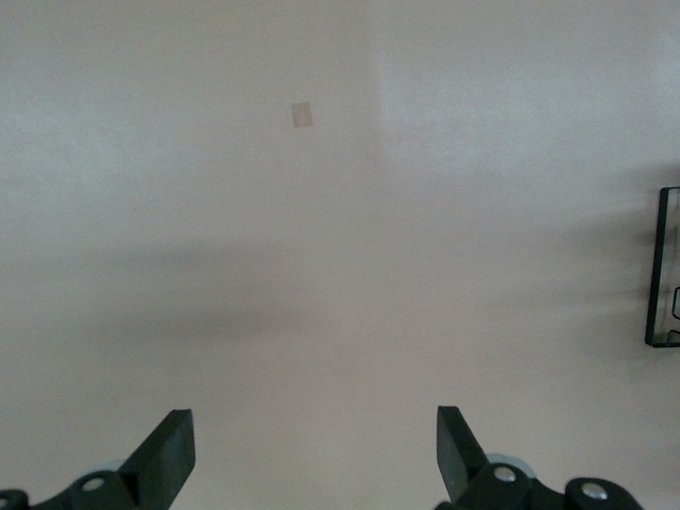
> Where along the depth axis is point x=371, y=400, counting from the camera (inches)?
24
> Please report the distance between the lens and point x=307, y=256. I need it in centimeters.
56
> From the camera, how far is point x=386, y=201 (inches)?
21
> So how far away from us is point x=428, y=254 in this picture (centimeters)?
56
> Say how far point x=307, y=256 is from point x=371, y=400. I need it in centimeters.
23
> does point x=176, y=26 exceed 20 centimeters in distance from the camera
yes
